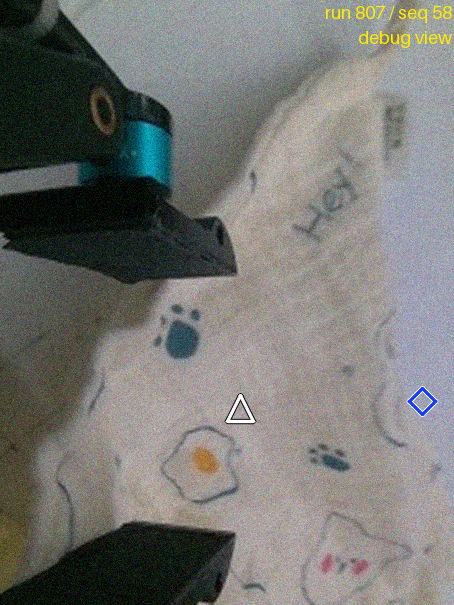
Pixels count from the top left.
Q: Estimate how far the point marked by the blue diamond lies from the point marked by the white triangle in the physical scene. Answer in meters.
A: 0.119
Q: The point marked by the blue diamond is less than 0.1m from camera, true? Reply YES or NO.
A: NO
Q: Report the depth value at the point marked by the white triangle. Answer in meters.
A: 0.170
